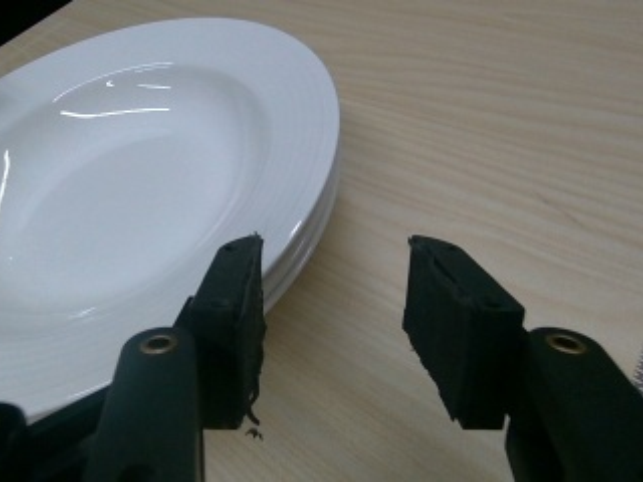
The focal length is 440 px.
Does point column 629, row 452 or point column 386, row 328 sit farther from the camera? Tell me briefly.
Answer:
Looks like point column 386, row 328.
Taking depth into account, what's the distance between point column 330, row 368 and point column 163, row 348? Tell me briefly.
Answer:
approx 10 centimetres
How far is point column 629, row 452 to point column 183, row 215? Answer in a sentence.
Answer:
I get 18 centimetres.
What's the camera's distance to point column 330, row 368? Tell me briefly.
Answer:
Maybe 16 centimetres.
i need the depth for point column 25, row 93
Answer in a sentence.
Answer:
It's roughly 23 centimetres from the lens.
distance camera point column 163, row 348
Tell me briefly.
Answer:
Around 7 centimetres.
